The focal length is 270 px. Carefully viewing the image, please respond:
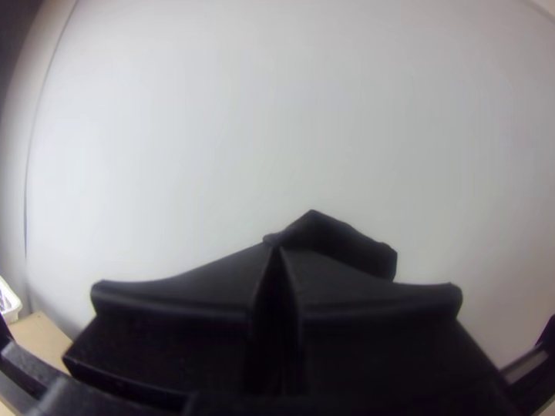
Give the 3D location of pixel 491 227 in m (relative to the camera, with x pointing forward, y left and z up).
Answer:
(0.410, -0.434, -0.056)

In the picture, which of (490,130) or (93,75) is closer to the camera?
(490,130)

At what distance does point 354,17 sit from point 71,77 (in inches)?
33.75

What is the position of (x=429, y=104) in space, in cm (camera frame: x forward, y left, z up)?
(41.6, -29.2, 18.9)

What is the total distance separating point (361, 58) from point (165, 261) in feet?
1.937

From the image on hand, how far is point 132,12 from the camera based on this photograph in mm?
524

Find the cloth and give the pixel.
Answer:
(340,239)

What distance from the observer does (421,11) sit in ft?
1.285

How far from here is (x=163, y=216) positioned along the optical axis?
53.7 centimetres

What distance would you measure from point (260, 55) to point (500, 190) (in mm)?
573

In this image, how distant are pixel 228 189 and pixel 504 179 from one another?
0.573 meters

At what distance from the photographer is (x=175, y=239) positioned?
53.4 centimetres

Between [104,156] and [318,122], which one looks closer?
[318,122]

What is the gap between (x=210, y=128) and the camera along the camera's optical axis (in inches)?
19.74

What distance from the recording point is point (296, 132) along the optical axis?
1.535 feet

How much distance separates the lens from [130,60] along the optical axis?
534mm

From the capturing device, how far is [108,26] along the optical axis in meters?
0.545
